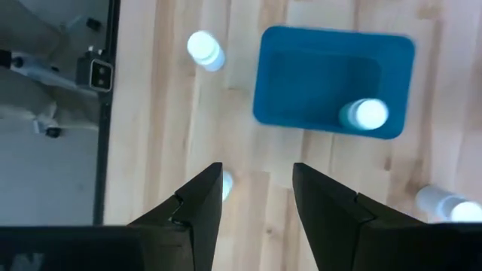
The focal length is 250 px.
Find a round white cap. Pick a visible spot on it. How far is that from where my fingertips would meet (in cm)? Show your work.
Where the fingertips would meet: at (263, 176), depth ≈ 10.9 cm
Round white cap: at (372, 110), depth ≈ 29.4 cm
Ahead = object depth − fingertip depth = 29.4 − 10.9 = 18.5 cm
Right of the fingertips ≈ 14.9 cm
Down from the fingertips ≈ -4.8 cm
Total distance = √(ahead² + right² + down²) = √(18.5² + 14.9² + (-4.8)²) = 24.2 cm
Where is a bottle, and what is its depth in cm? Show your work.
Position in the image: (205, 50)
Edges: (193, 59), (218, 43)
Apparent size = √((218 − 193)² + (59 − 43)²) = 30 px
Physical size ≈ 3.9 cm
Distance = focal length × physical size ÷ apparent size = 250 × 3.9 ÷ 30 = 32.5 cm
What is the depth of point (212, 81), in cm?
39.2
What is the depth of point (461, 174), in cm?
34.9
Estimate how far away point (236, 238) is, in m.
0.397
